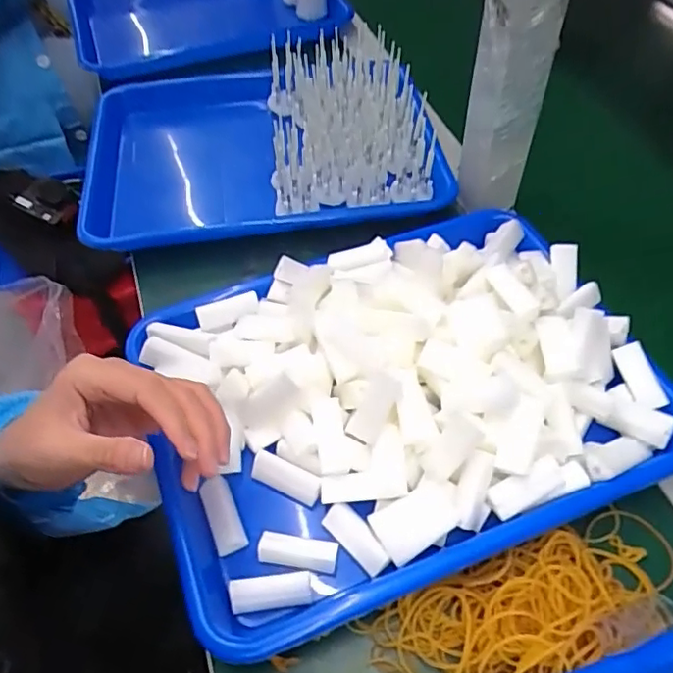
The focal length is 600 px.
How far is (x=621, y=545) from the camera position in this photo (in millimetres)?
367

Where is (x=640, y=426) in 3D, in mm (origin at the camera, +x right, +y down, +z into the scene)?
(192, 57, 381)

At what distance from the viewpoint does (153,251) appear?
51.6cm

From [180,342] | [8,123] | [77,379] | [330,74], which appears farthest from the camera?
[8,123]

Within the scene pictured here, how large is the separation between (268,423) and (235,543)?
0.247 feet

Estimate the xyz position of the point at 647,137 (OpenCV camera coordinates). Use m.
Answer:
(0.389, -0.249, 0.753)

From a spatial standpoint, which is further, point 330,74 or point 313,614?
point 330,74

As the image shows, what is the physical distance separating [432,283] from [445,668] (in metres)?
0.24

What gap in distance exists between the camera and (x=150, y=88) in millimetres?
640

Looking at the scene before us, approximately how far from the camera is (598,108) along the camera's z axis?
0.78 m

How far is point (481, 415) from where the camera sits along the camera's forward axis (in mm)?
360

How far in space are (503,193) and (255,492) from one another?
0.35 m

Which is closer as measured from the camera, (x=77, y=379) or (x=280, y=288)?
(x=77, y=379)

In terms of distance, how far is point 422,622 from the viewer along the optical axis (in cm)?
34.5

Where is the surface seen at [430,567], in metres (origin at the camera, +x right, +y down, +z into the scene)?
(0.052, 0.129, 0.335)

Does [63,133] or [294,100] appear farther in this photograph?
[63,133]

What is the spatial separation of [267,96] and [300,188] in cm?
15.9

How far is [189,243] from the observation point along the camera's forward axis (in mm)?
520

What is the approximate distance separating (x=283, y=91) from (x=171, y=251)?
226 millimetres

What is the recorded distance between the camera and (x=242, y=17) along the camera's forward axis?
0.81m

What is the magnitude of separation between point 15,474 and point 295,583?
0.16 metres

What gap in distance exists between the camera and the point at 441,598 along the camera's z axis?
1.137 feet

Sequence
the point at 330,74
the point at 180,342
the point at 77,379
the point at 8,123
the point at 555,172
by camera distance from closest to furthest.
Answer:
the point at 77,379 → the point at 180,342 → the point at 330,74 → the point at 555,172 → the point at 8,123
